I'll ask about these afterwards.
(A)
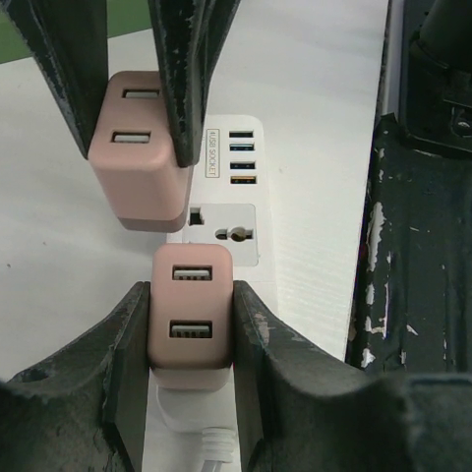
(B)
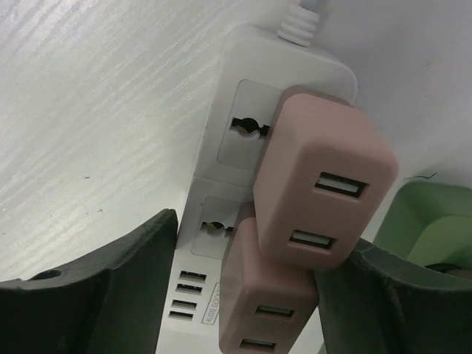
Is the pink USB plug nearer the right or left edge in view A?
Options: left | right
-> left
